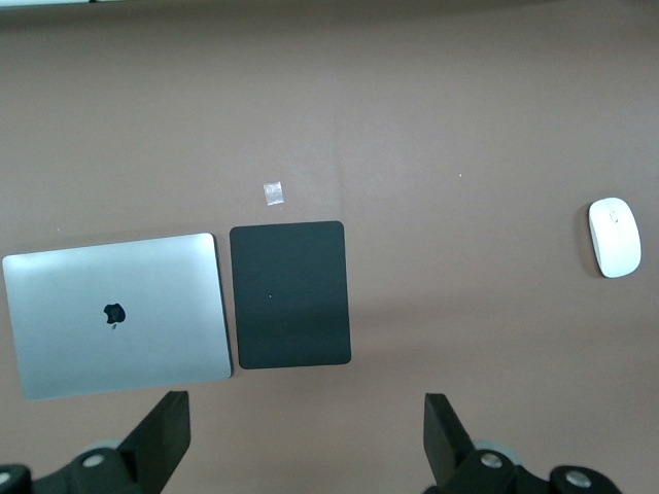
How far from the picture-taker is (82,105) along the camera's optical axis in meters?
0.557

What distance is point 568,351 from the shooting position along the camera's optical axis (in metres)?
0.577

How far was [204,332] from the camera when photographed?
22.31 inches

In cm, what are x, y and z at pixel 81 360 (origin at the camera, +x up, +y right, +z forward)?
(-15.7, -36.1, 57.0)

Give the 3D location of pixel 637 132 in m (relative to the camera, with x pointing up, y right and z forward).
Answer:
(0.168, 0.431, 0.558)

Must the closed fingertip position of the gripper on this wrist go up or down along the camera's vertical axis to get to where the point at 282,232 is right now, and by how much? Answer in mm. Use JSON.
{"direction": "up", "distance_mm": 90}

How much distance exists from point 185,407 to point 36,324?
558mm

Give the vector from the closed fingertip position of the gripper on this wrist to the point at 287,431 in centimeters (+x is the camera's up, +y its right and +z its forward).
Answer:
(-20.3, -5.6, 42.0)

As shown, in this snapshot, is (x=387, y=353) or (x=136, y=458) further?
(x=387, y=353)

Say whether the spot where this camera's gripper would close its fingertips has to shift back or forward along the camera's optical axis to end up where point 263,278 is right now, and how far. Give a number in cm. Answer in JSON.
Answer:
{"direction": "forward", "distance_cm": 40.6}

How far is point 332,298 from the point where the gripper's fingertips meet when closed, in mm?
408

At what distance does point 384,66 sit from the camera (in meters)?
0.554

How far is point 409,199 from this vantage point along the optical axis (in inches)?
22.24

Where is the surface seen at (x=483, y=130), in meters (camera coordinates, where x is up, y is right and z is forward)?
(0.171, 0.212, 0.559)

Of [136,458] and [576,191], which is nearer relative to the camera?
[136,458]

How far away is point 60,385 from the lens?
574mm

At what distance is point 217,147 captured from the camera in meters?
0.561

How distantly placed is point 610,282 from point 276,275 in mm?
481

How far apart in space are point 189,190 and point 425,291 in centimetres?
36.5

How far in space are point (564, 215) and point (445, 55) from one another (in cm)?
28.3

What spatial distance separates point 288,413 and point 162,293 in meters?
0.251

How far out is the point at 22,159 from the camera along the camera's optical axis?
1.843 feet

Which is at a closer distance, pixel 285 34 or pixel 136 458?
pixel 136 458

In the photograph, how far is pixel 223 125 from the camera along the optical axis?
55.9 centimetres

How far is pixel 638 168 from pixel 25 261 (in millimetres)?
881
